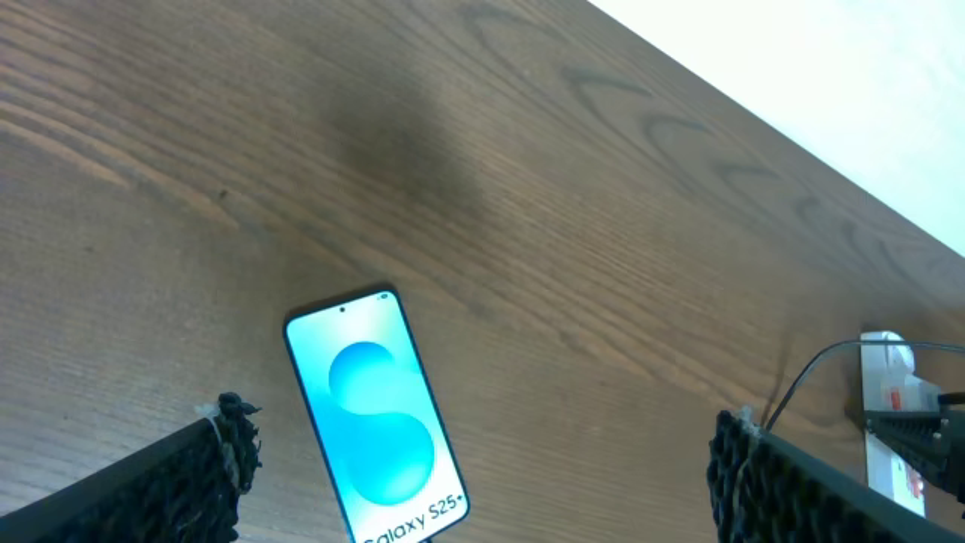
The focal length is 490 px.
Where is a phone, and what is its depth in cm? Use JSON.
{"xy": [367, 392], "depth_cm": 30.3}
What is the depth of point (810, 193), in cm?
59.1
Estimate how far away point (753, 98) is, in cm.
55.6
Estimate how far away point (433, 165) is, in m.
0.370
